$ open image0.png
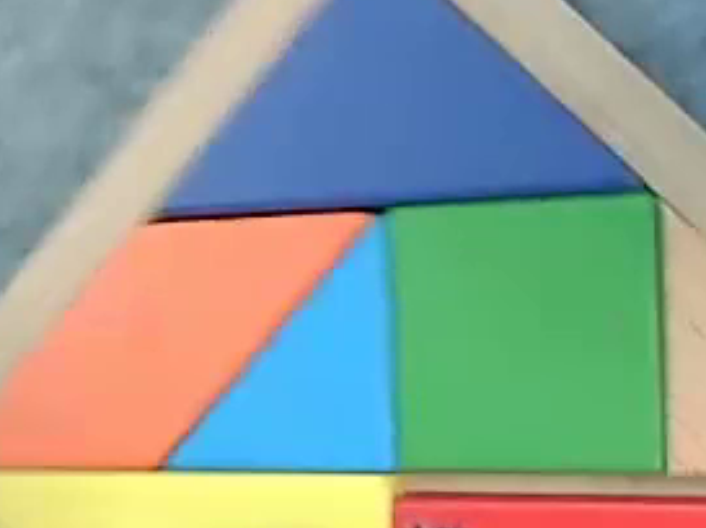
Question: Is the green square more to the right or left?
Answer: right

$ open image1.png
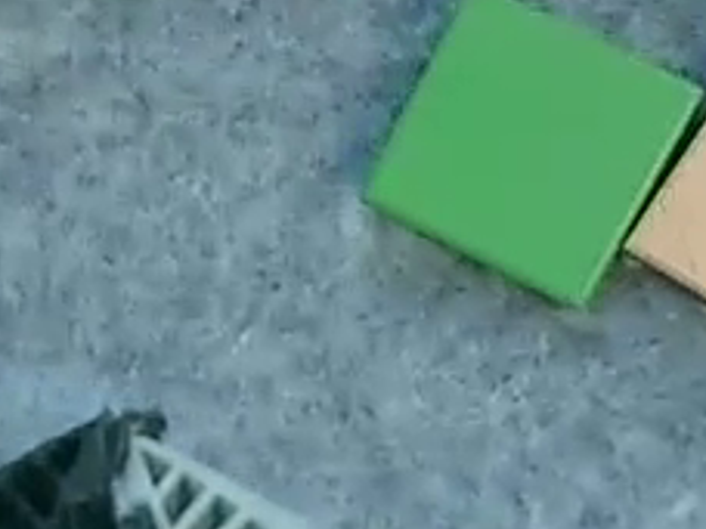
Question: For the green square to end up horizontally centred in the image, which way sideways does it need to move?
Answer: left

